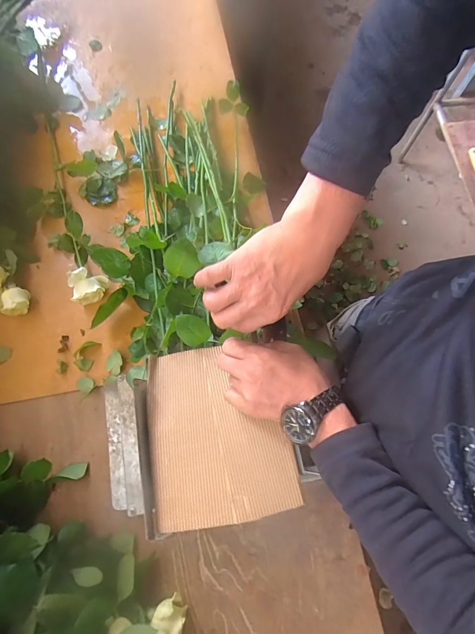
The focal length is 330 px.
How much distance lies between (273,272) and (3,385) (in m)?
0.543

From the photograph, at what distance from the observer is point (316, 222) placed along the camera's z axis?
30.0 centimetres

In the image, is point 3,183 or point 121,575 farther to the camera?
point 3,183

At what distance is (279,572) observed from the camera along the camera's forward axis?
50.4 centimetres

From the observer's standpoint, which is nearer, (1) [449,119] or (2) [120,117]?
(2) [120,117]

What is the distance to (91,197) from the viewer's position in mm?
689

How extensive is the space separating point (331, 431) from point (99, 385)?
0.419 m

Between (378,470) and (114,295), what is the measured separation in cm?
48.0

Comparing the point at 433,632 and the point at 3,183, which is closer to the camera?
the point at 433,632

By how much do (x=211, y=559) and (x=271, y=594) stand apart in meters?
0.099

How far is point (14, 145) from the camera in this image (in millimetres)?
659

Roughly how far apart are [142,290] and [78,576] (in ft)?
1.378

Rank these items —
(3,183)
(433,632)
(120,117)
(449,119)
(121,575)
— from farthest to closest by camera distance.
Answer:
(449,119), (120,117), (3,183), (121,575), (433,632)

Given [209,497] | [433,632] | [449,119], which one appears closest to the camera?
[433,632]

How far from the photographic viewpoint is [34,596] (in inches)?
16.09

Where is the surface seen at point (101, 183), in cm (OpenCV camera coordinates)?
(-28.2, -27.7, 69.3)

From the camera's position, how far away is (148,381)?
1.485ft

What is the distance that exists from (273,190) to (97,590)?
4.867 feet

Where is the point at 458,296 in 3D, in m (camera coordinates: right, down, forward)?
(0.196, -0.018, 0.295)

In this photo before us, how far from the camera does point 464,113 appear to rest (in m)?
1.617

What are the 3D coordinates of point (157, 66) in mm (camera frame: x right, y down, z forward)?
(-187, -582, 775)

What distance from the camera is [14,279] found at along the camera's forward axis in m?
0.629

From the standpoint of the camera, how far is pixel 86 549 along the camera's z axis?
19.17 inches
